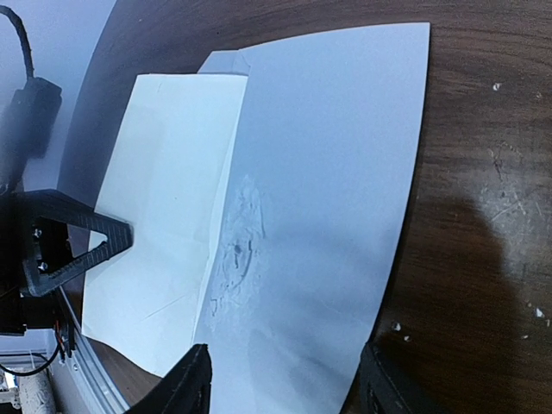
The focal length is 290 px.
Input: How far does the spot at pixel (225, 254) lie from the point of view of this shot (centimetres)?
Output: The spot at pixel (225, 254) sits about 14.0 cm away.
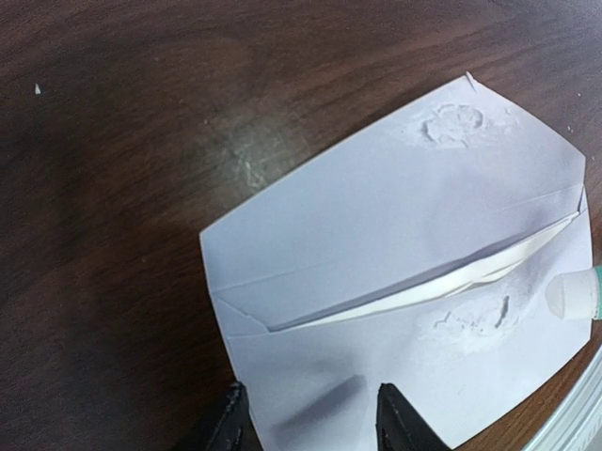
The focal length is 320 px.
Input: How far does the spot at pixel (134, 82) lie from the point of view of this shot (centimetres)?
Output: The spot at pixel (134, 82) sits about 8.4 cm away.
